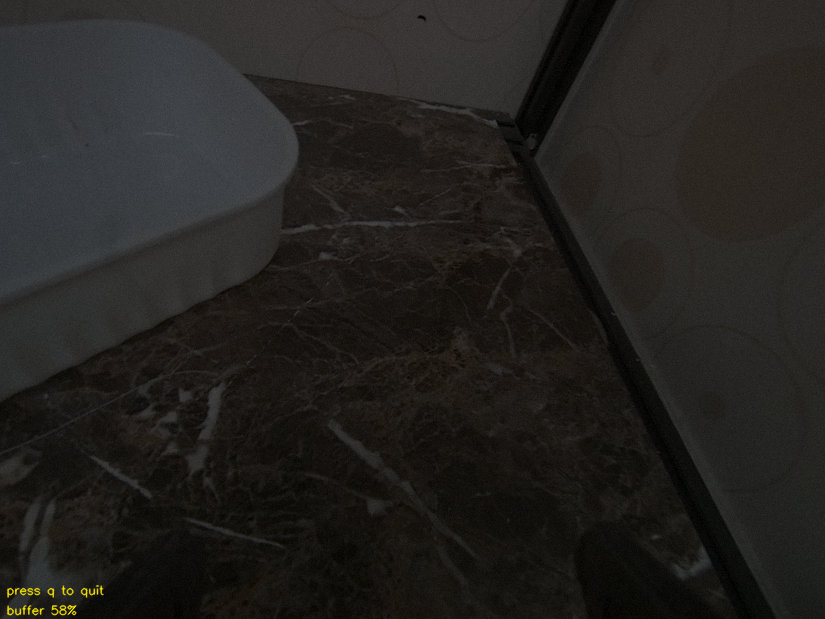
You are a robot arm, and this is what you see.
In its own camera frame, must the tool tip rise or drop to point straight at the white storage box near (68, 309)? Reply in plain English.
In image space, the end effector points at the white storage box near (68, 309) after moving up.
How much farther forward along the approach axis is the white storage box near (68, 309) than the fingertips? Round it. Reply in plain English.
Along the gripper's pointing direction, the white storage box near (68, 309) lies ahead of the fingertips by 7 cm.
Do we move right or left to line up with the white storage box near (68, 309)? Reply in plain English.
Relative to the end effector, the white storage box near (68, 309) falls on the left.
